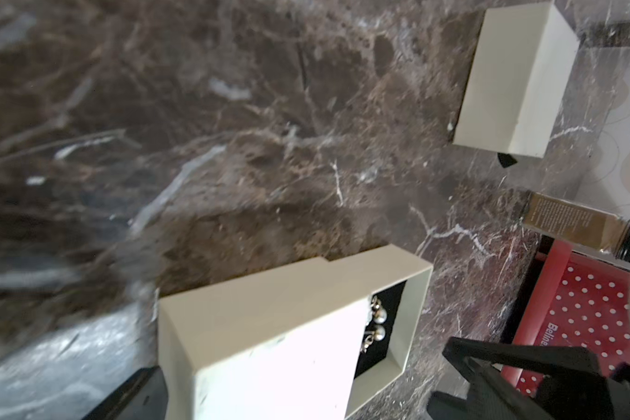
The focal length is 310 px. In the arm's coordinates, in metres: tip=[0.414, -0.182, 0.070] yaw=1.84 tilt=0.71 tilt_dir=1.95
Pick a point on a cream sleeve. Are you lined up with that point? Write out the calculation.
Cream sleeve: pixel (259, 388)
Spot straight below the gripper: (281, 349)
Error right in the image ≈ -0.009 m
Error up in the image ≈ -0.011 m
Image right, in the arm's axes = (cos(yaw), sin(yaw)) = (cos(1.84), sin(1.84)) = (-0.266, 0.964)
Image up, in the arm's axes = (-sin(yaw), cos(yaw)) = (-0.964, -0.266)
Move = error right × image right + error up × image up = -0.009 × (-0.266, 0.964) + (-0.011) × (-0.964, -0.266) = (0.013, -0.006) m
Target = tip + move = (0.414, -0.182) + (0.013, -0.006) = (0.427, -0.188) m
Distance to move = √(0.013² + (-0.006)²) = 0.014 m
Lined up (within 0.02 m)? 0.014 < 0.02, so yes
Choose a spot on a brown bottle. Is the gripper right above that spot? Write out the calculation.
Brown bottle: pixel (581, 226)
Spot straight below the gripper: (281, 349)
Error right in the image ≈ 0.377 m
Error up in the image ≈ -0.068 m, ignoring height (the point only appears above the landing spot because of the viewpoint)
Image right, in the arm's axes = (cos(yaw), sin(yaw)) = (cos(1.84), sin(1.84)) = (-0.266, 0.964)
Image up, in the arm's axes = (-sin(yaw), cos(yaw)) = (-0.964, -0.266)
Move = error right × image right + error up × image up = 0.377 × (-0.266, 0.964) + (-0.068) × (-0.964, -0.266) = (-0.035, 0.382) m
Target = tip + move = (0.414, -0.182) + (-0.035, 0.382) = (0.379, 0.200) m
Distance to move = √((-0.035)² + 0.382²) = 0.384 m
Lined up (within 0.02 m)? 0.384 ≥ 0.02, so no
